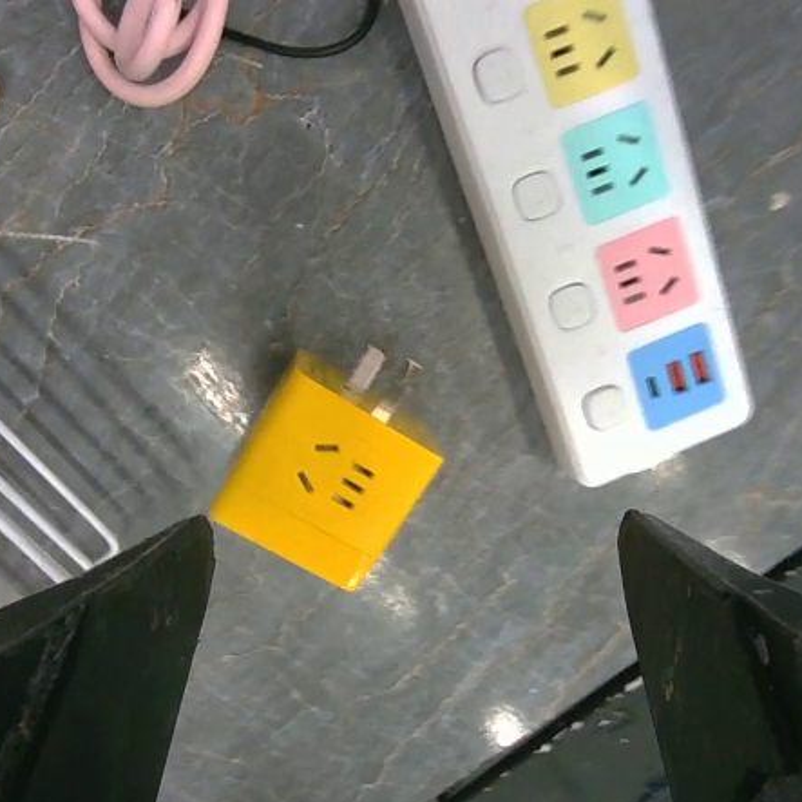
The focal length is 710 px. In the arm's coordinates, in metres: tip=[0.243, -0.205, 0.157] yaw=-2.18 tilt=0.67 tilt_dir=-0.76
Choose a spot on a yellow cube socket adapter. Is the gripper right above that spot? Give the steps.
Yellow cube socket adapter: pixel (334, 466)
Where the gripper would land: (387, 434)
Gap right in the picture ≈ -0.018 m
Gap up in the picture ≈ -0.010 m
Picture right, in the arm's axes = (cos(yaw), sin(yaw)) = (cos(-2.18), sin(-2.18)) = (-0.572, -0.820)
Picture up, in the arm's axes = (-sin(yaw), cos(yaw)) = (0.820, -0.572)
Move = gap right × picture right + gap up × picture up = -0.018 × (-0.572, -0.820) + (-0.010) × (0.820, -0.572) = (0.002, 0.020) m
Goal = tip + move = (0.243, -0.205) + (0.002, 0.020) = (0.245, -0.185) m
Length of the move = √(0.002² + 0.020²) = 0.02010 m
Lined up (within 0.02 m)? 0.02010 ≥ 0.02, so no
